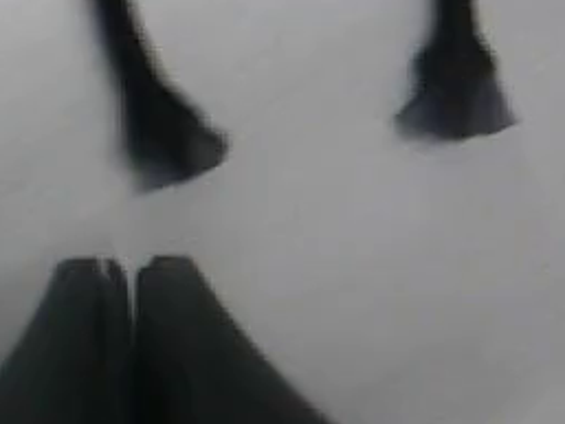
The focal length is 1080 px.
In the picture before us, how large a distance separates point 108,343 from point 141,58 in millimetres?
140

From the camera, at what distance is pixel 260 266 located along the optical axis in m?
0.241

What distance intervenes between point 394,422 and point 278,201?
0.186ft

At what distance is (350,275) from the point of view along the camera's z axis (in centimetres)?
24.9

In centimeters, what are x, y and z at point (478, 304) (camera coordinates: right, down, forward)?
(4.4, 2.0, 26.1)

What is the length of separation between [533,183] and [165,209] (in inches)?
3.50

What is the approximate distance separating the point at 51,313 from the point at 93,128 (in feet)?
0.422

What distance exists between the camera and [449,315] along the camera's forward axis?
0.849 ft

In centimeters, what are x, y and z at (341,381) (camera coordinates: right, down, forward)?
(1.3, 3.7, 25.0)

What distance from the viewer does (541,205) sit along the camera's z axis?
0.266m

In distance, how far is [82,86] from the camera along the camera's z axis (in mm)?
224

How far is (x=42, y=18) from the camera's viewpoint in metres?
0.220

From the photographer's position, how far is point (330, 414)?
0.817ft

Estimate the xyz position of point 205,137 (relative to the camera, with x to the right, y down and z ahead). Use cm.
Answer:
(-1.6, -1.6, 23.4)

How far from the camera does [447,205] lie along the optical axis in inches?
10.12

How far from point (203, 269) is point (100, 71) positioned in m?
0.048

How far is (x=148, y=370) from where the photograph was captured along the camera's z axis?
0.098m
